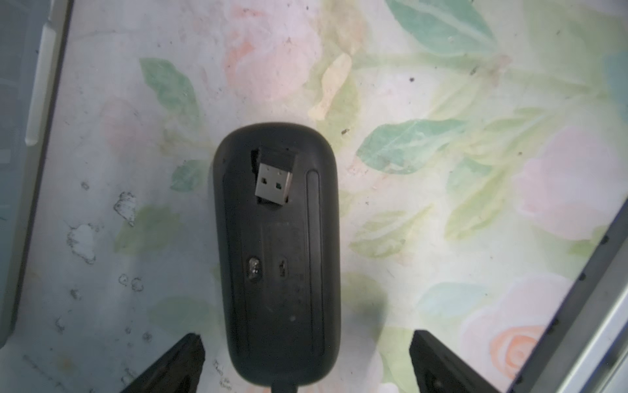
To be in line with the wireless mouse receiver located at (x=273, y=183), the fingertips should slide 13 millimetres to the left.
In my own camera frame, to point at the upturned black mouse located at (x=278, y=272) I have to go up.
Ignoring sideways offset, the upturned black mouse located at (x=278, y=272) is ahead of the fingertips along the gripper's pointing direction by 10 millimetres.
Measured sideways from the fingers, the position of the upturned black mouse located at (x=278, y=272) is 12 millimetres to the left.
